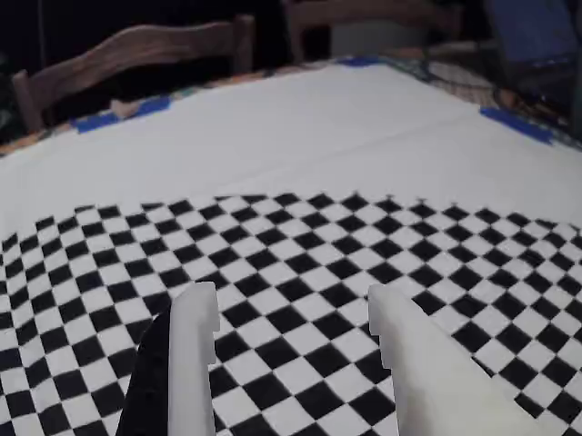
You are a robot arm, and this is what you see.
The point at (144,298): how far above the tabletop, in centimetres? 0.0
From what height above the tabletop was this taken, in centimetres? 21.7
